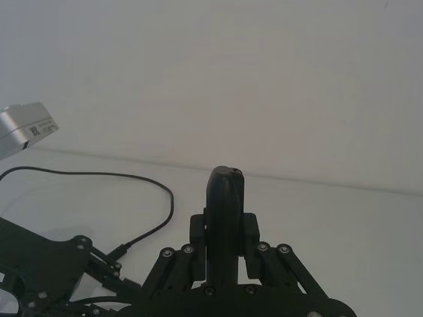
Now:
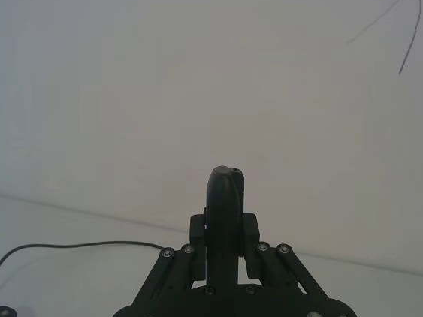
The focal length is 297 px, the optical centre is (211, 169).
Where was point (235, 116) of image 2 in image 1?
[222, 39]
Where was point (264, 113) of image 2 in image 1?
[252, 34]
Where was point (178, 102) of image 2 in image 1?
[161, 26]
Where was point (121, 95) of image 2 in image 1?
[99, 21]
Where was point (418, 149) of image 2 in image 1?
[408, 68]
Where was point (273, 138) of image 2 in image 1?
[262, 62]
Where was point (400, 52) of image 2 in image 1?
out of view
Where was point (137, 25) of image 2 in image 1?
out of view
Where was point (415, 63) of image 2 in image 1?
out of view
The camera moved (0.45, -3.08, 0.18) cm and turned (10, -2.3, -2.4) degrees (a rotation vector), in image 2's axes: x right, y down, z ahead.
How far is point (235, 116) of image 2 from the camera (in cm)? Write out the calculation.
Same point in image 1: (222, 39)
Lens distortion: small
Corrected for the turn = (222, 39) rotated by (-10, 2.3, 2.4) degrees = (237, 97)
Shift in y = 97 - 116 = -19 px
Pixels from centre = 97 - 169 = -72 px
Depth = (focal length * move down - pixels from centre * move ahead) / shift = (297 * (-3.08) - (-72) * 0.18) / (-19) = (-914.76 - (-12.96)) / (-19) = -901.8 / (-19) = 47.5 cm
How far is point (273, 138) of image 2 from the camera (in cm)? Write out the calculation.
Same point in image 1: (262, 62)
Lens distortion: small
Corrected for the turn = (262, 62) rotated by (-10, 2.3, 2.4) degrees = (275, 119)
Shift in y = 119 - 138 = -19 px
Pixels from centre = 119 - 169 = -50 px
Depth = (focal length * move down - pixels from centre * move ahead) / shift = (297 * (-3.08) - (-50) * 0.18) / (-19) = (-914.76 - (-9)) / (-19) = -905.76 / (-19) = 47.7 cm
